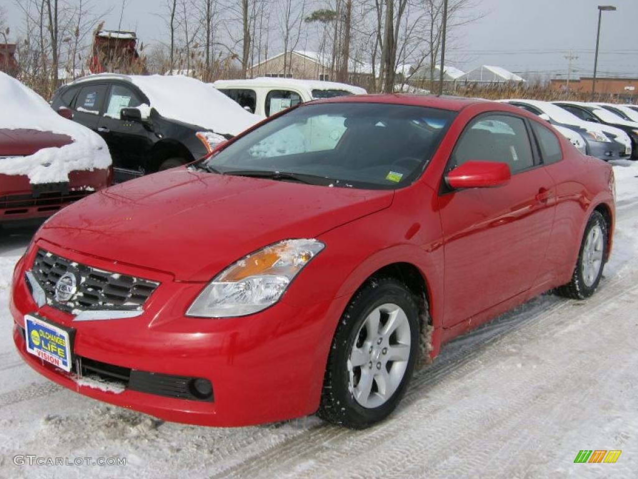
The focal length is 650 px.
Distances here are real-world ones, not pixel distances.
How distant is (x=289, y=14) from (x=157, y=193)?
19.3 meters

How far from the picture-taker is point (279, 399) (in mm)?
2506

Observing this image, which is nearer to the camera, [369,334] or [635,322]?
[369,334]

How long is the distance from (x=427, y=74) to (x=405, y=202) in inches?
908

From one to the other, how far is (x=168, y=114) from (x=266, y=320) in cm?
609

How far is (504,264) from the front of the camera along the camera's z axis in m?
3.73

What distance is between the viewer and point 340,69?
68.4 feet

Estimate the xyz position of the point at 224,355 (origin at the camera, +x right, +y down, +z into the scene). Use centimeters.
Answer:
(-34, 42, 235)

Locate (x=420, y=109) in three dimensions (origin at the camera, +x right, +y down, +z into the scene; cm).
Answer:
(60, -76, 383)

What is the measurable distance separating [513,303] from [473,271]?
0.69 meters

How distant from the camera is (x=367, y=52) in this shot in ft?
66.3

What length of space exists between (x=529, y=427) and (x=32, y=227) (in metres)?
5.56

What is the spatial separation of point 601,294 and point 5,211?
4.88 m

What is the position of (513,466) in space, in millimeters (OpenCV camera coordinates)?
(804, 934, 2692)

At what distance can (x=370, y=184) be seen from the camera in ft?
10.6

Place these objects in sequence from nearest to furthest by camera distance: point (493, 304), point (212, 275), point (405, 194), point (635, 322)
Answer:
point (212, 275), point (405, 194), point (493, 304), point (635, 322)

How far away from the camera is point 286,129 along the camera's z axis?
4.16m

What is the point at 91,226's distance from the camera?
2863 millimetres

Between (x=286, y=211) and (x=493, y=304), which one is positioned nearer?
(x=286, y=211)

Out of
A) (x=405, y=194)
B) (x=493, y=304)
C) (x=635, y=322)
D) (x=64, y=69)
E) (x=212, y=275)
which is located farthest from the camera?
(x=64, y=69)

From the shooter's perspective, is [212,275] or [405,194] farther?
[405,194]

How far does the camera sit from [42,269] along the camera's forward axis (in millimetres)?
2806

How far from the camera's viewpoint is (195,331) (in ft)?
7.73
